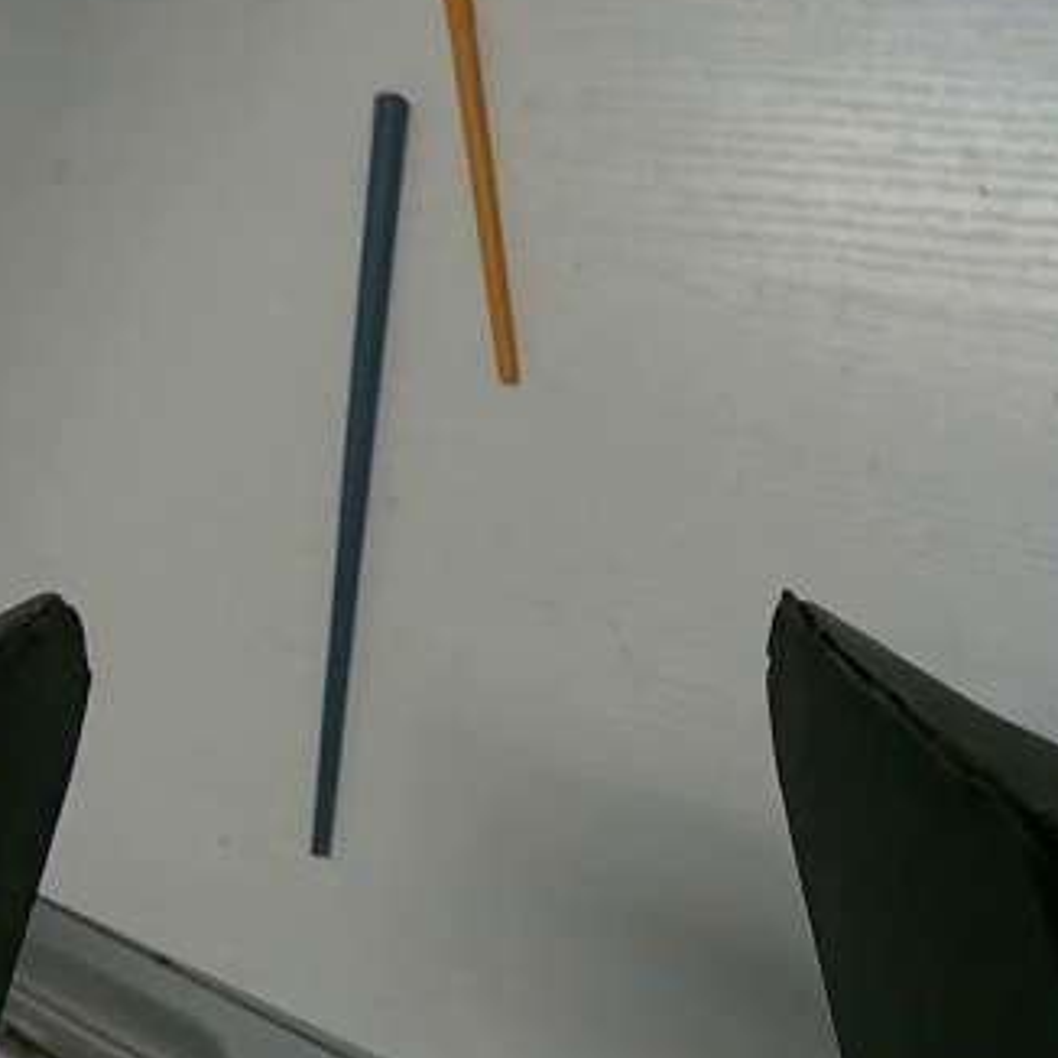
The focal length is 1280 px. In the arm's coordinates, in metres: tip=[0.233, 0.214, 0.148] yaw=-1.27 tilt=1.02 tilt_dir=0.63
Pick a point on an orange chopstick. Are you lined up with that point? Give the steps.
Orange chopstick: pixel (481, 121)
Where the gripper would land if lowered straight down: (747, 600)
Error right in the image: about -0.062 m
Error up in the image: about 0.111 m
Image right, in the arm's axes = (cos(yaw), sin(yaw)) = (cos(-1.27), sin(-1.27)) = (0.296, -0.955)
Image up, in the arm's axes = (-sin(yaw), cos(yaw)) = (0.955, 0.296)
Move = error right * image right + error up * image up = -0.062 * (0.296, -0.955) + 0.111 * (0.955, 0.296) = (0.088, 0.092) m
New position = tip + move = (0.233, 0.214) + (0.088, 0.092) = (0.321, 0.306) m
Distance to move = sqrt(0.088^2 + 0.092^2) = 0.127 m
Lined up (within 0.02 m)? 0.127 >= 0.02, so no
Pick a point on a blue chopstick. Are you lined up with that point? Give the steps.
Blue chopstick: pixel (387, 137)
Where the gripper would land if lowered straight down: (747, 600)
Error right in the image: about -0.085 m
Error up in the image: about 0.110 m
Image right, in the arm's axes = (cos(yaw), sin(yaw)) = (cos(-1.27), sin(-1.27)) = (0.296, -0.955)
Image up, in the arm's axes = (-sin(yaw), cos(yaw)) = (0.955, 0.296)
Move = error right * image right + error up * image up = -0.085 * (0.296, -0.955) + 0.110 * (0.955, 0.296) = (0.080, 0.114) m
New position = tip + move = (0.233, 0.214) + (0.080, 0.114) = (0.313, 0.328) m
Distance to move = sqrt(0.080^2 + 0.114^2) = 0.139 m
Lined up (within 0.02 m)? 0.139 >= 0.02, so no
